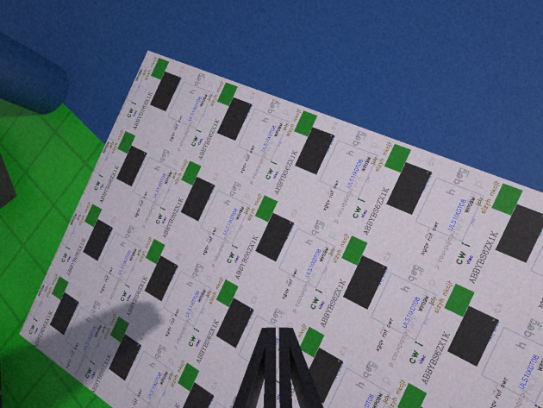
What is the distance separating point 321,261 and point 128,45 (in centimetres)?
19.3

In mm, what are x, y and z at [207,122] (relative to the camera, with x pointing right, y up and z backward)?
(-40, 50, -189)

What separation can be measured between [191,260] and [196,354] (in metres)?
0.05

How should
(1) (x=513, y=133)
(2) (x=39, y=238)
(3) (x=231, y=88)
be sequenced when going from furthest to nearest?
(2) (x=39, y=238)
(3) (x=231, y=88)
(1) (x=513, y=133)

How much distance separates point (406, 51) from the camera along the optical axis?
16.4cm

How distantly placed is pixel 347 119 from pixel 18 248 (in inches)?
9.37

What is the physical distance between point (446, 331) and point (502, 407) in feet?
0.12

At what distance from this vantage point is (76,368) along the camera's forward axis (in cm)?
19.4

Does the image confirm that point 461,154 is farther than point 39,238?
No

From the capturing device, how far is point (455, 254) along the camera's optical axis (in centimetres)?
14.8

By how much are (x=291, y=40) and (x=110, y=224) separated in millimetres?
161

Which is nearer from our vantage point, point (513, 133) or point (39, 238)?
point (513, 133)

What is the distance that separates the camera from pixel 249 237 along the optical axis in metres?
0.17

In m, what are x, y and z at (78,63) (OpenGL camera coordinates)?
(-0.138, 0.100, -0.221)

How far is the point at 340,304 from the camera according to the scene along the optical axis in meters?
0.16

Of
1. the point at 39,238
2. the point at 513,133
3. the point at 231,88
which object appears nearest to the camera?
the point at 513,133

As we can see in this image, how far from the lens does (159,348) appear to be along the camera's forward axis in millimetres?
181

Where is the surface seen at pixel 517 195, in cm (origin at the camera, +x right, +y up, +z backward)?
(11.6, 0.4, -14.4)

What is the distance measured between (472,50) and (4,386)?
35.1cm

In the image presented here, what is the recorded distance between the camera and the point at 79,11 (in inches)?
8.88

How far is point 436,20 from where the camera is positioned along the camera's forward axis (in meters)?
0.16

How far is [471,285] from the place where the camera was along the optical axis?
14.5 cm

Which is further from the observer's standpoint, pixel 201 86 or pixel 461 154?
pixel 201 86
